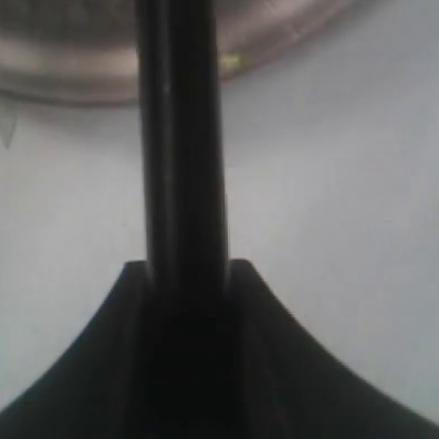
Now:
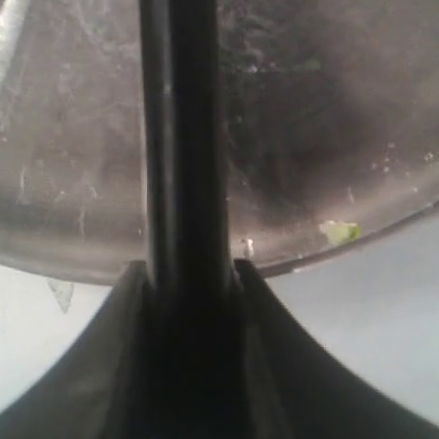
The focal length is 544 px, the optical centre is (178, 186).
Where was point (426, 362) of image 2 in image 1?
[304, 209]
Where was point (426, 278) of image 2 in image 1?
[307, 141]
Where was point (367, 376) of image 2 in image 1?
[260, 221]
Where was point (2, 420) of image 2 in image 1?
on the gripper
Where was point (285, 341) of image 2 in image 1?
on the gripper
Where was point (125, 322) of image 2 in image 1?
on the gripper
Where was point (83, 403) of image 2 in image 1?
on the gripper
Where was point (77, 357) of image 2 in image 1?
on the gripper
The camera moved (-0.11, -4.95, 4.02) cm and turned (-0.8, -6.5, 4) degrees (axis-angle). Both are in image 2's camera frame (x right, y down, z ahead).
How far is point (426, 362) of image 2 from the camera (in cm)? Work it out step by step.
Match in image 1: (304, 209)
Lens distortion: small
Corrected for the turn = (304, 209) rotated by (0.8, 6.5, -4) degrees = (372, 191)
Shift in y = 191 - 362 = -171 px
Pixels from centre = 191 - 186 = 5 px
Depth = (focal length × move down - pixels from centre × move ahead) / shift = (544 × (-4.95) - 5 × 4.02) / (-171) = (-2692.8 - 20.1) / (-171) = -2712.9 / (-171) = 15.9 cm
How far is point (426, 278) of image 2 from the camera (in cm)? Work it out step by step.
Match in image 1: (307, 141)
Lens distortion: small
Corrected for the turn = (307, 141) rotated by (0.8, 6.5, -4) degrees = (371, 120)
Shift in y = 120 - 278 = -158 px
Pixels from centre = 120 - 186 = -66 px
Depth = (focal length × move down - pixels from centre × move ahead) / shift = (544 × (-4.95) - (-66) × 4.02) / (-158) = (-2692.8 - (-265.32)) / (-158) = -2427.48 / (-158) = 15.4 cm
